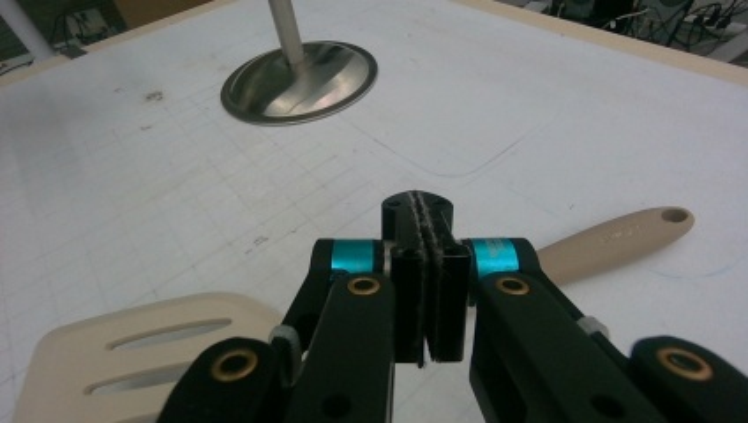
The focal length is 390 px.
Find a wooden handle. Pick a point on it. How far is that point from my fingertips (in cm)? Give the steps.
Where the fingertips would meet: pixel (404, 233), depth ~ 11.2 cm
Wooden handle: pixel (632, 235), depth ~ 18.7 cm
Forward = object depth - fingertip depth = 18.7 - 11.2 = 7.5 cm
Right of the fingertips ~ 11.8 cm
Down from the fingertips ~ 0.5 cm
Total distance = sqrt(forward**2 + right**2 + down**2) = sqrt(7.5**2 + 11.8**2 + 0.5**2) = 14.0 cm
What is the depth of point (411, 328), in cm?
7.6
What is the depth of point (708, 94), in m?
0.281
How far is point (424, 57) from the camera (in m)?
0.365
